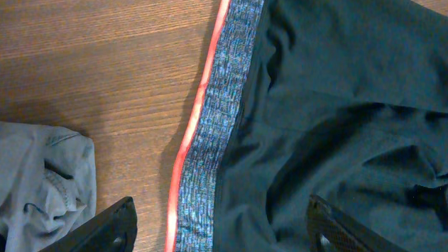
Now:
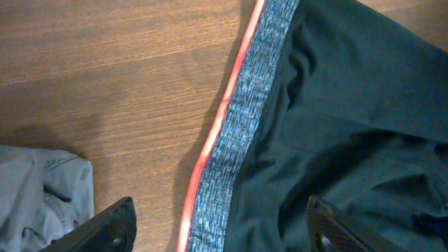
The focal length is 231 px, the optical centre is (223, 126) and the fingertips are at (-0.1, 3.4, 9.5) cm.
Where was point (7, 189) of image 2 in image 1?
[7, 165]
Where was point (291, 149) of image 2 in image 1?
[275, 130]
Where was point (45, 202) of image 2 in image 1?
[47, 178]
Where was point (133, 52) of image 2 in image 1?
[135, 27]
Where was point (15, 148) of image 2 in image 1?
[14, 124]
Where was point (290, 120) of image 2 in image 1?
[272, 100]
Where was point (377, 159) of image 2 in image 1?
[366, 133]
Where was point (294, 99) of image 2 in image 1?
[275, 78]
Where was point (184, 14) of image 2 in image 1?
out of view
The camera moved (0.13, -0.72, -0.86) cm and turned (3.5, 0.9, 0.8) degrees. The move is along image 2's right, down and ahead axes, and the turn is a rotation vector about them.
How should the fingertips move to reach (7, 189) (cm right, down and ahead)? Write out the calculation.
In image 1: (7, 165)
Lens distortion: small
With the camera's turn undone = (7, 165) rotated by (-3.5, -0.9, -0.8) degrees = (-2, 184)
Parallax in x = -2 − 7 = -9 px, too small to triangulate
Estimated depth ≈ 19.5 cm
Right of the camera ≈ -18.4 cm
Down from the camera ≈ 5.3 cm
From the fingertips = (right, down, depth) − fingertips = (-18.4, 5.3, 19.5) − (-0.1, 3.4, 9.5) = (-18.3, 1.9, 10.0) cm
Between the fingers? no
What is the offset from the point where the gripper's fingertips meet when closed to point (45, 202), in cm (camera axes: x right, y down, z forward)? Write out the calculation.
In image 1: (47, 178)
Lens distortion: small
With the camera's turn undone = (47, 178) rotated by (-3.5, -0.9, -0.8) degrees = (39, 196)
Parallax in x = 39 − 45 = -6 px, too small to triangulate
Estimated depth ≈ 18.9 cm
Right of the camera ≈ -14.7 cm
Down from the camera ≈ 6.3 cm
From the fingertips = (right, down, depth) − fingertips = (-14.7, 6.3, 18.9) − (-0.1, 3.4, 9.5) = (-14.6, 2.9, 9.4) cm
Between the fingers? no
